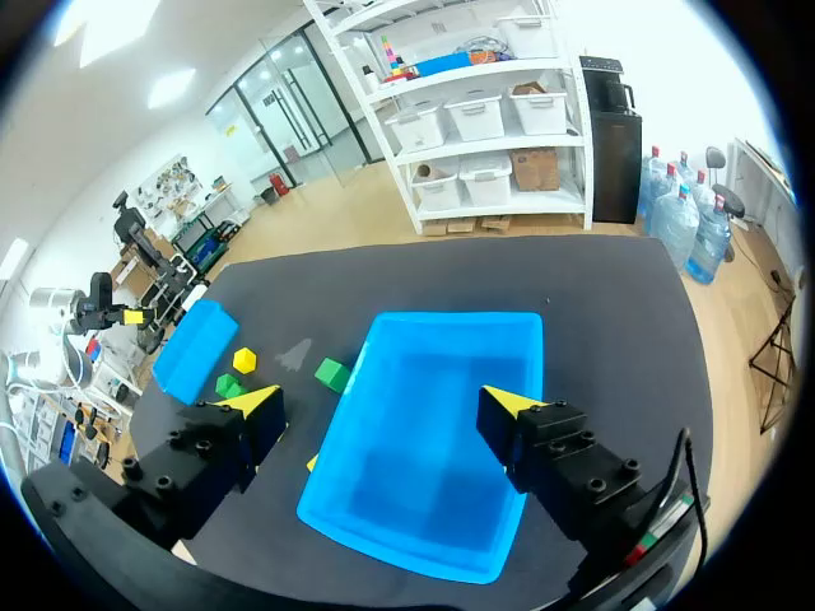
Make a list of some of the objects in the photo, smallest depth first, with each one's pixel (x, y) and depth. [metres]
1. yellow block: [515, 404]; 0.085 m
2. blue plastic tray: [404, 476]; 0.223 m
3. green block: [331, 373]; 0.318 m
4. yellow block: [245, 360]; 0.406 m
5. blue plastic tray: [200, 339]; 0.435 m
6. white storage bin: [540, 113]; 0.904 m
7. white metal shelf: [515, 138]; 1.051 m
8. white storage bin: [476, 115]; 1.055 m
9. white storage bin: [420, 126]; 1.203 m
10. white metal shelf: [567, 199]; 1.213 m
11. brown cardboard box: [534, 169]; 1.239 m
12. white storage bin: [485, 177]; 1.297 m
13. white storage bin: [443, 192]; 1.477 m

